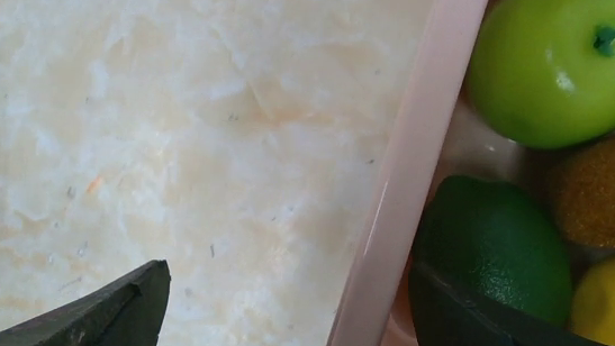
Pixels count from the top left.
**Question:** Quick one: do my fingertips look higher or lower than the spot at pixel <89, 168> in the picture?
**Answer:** lower

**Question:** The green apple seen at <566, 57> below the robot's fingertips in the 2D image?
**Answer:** no

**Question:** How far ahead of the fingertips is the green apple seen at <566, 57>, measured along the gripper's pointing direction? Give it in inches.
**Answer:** about 2.6 inches

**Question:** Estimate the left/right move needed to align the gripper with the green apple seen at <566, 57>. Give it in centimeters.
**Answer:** 10.4 centimeters to the right

